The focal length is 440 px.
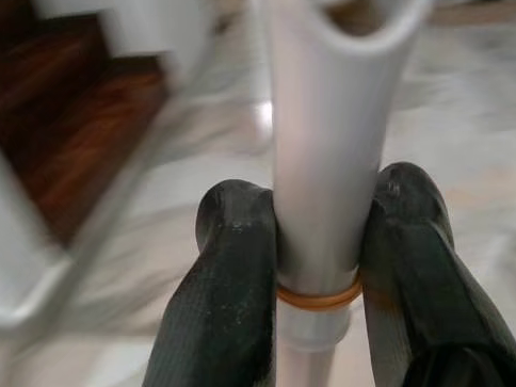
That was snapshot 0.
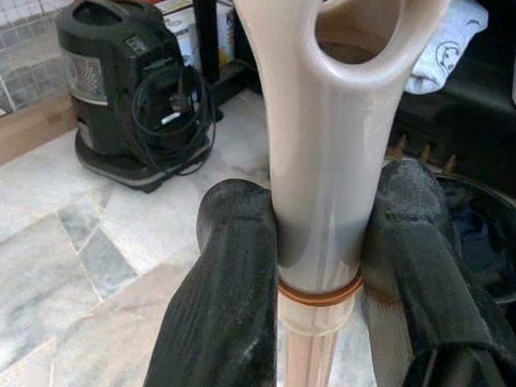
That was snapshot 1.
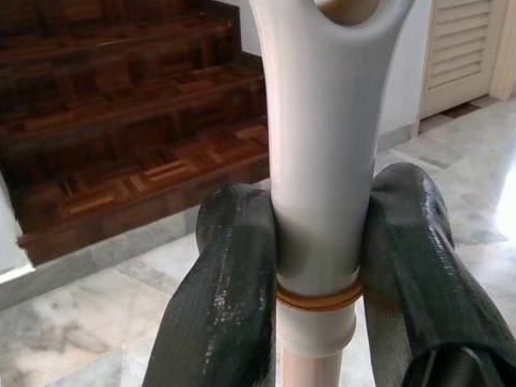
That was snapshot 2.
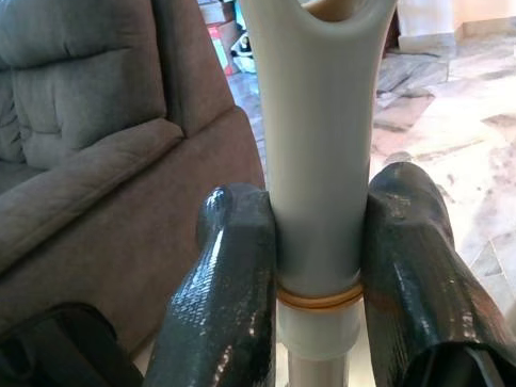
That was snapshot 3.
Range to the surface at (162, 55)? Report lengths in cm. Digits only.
102.2
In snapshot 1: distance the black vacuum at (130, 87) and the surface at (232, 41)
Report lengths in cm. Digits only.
55.1
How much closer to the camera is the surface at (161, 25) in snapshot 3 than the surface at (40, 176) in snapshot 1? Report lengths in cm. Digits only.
18.7
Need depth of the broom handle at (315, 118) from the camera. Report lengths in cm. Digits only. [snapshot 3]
7.1
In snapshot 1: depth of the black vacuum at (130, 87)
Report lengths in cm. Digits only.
96.4
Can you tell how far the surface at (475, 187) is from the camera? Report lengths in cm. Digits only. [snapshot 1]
79.6
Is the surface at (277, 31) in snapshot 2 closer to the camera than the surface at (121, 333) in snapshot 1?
yes
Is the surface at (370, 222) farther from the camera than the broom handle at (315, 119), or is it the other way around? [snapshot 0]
surface at (370, 222)
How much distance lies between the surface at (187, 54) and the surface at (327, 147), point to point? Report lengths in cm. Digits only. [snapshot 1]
134.7
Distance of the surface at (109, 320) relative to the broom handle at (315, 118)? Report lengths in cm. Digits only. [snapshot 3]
98.7
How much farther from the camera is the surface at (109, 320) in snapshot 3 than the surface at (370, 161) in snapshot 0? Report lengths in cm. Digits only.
88.0
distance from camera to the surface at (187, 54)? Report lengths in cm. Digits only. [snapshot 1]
132.9
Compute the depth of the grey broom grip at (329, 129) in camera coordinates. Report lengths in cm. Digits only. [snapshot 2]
7.4
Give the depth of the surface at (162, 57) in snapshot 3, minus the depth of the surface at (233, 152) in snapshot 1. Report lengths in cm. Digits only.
-25.6
